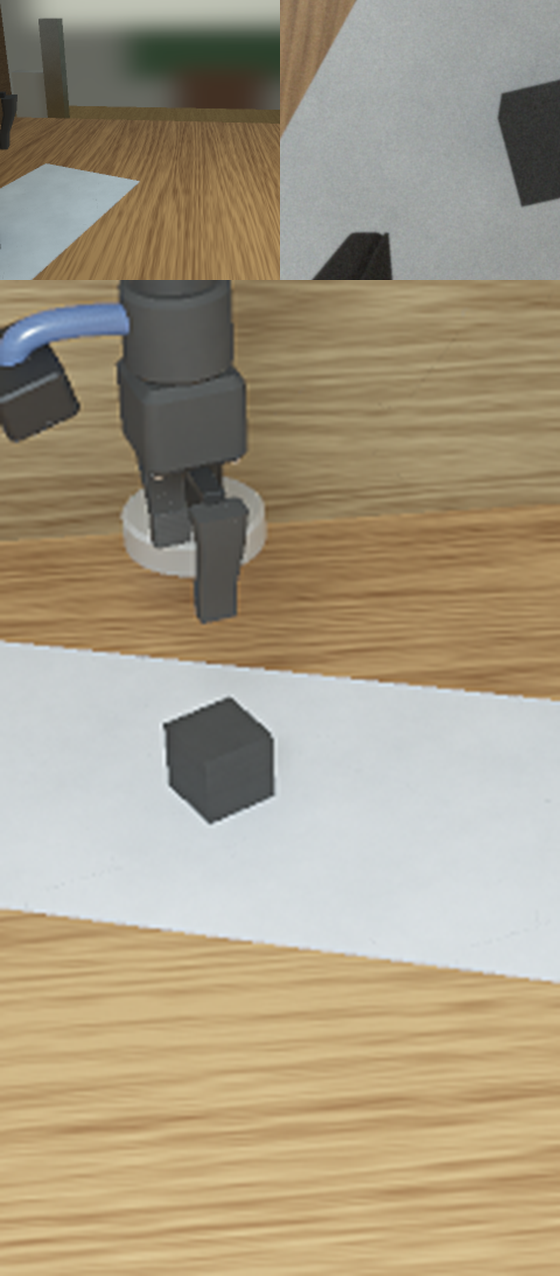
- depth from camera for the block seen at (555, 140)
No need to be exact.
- 0.22 metres
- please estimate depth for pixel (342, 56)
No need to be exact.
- 0.27 metres
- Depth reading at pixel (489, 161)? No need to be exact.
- 0.27 metres
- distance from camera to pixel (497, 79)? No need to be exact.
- 0.25 metres
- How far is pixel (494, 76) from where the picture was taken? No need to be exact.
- 0.25 metres
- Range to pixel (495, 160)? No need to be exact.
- 0.27 metres
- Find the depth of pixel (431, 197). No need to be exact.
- 0.28 metres
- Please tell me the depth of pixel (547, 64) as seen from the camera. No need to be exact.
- 0.25 metres
